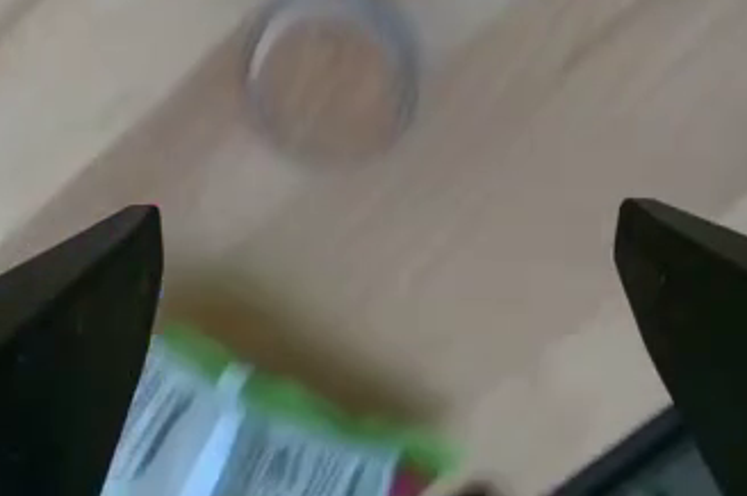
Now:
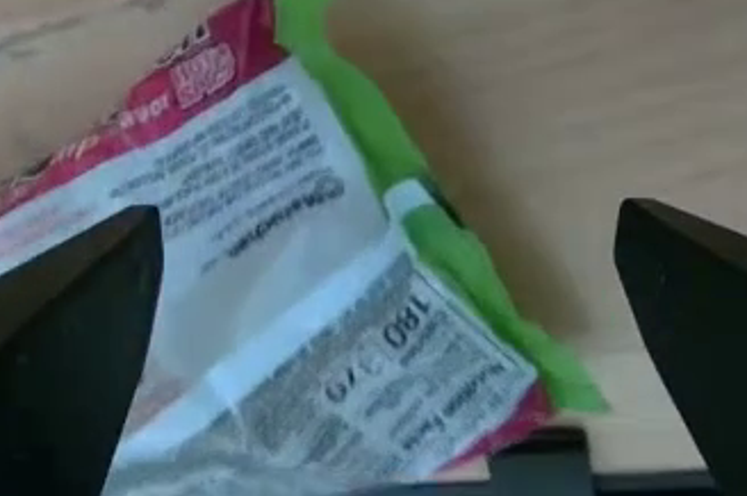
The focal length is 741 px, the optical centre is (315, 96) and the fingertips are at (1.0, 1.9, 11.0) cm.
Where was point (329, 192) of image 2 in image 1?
[184, 403]
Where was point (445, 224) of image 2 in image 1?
[268, 380]
